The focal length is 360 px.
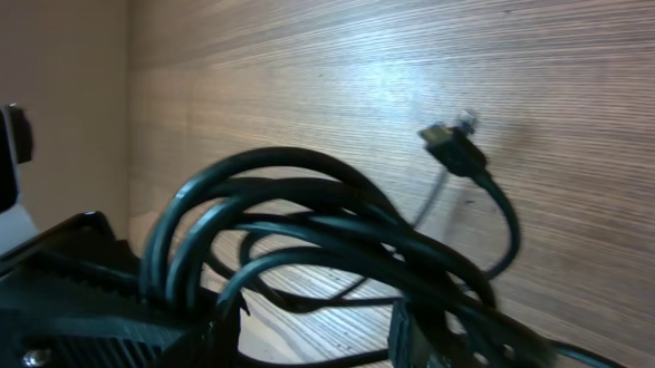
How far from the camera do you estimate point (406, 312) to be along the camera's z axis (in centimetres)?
8.6

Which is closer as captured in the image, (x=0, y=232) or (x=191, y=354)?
(x=191, y=354)

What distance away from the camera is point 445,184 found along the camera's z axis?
0.32 m

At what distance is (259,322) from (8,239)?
15.89 inches

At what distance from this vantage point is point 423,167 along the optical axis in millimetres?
328

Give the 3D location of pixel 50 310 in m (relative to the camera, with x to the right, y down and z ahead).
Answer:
(-0.086, 0.040, 0.110)

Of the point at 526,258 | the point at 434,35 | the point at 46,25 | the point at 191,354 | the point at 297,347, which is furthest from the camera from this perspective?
the point at 46,25

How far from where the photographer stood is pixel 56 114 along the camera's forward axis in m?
0.67

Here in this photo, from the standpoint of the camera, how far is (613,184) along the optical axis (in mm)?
240

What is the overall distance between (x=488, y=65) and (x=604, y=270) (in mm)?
168

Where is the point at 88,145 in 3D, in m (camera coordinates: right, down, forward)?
(-0.484, -0.078, 0.717)

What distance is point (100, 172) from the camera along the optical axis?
74.2cm

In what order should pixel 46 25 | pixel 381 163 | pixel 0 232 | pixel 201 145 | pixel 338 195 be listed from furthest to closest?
1. pixel 46 25
2. pixel 201 145
3. pixel 381 163
4. pixel 0 232
5. pixel 338 195

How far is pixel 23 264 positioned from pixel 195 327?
0.325ft

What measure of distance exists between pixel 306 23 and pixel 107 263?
1.155 ft

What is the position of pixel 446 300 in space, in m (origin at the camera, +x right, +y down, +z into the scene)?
(0.034, 0.033, 0.104)

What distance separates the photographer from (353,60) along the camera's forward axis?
369mm

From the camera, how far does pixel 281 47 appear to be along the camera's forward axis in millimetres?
436

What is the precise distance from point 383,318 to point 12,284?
1.033 ft

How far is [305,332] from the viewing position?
446 millimetres

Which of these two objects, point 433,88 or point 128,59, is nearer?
point 433,88

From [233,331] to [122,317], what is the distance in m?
0.05
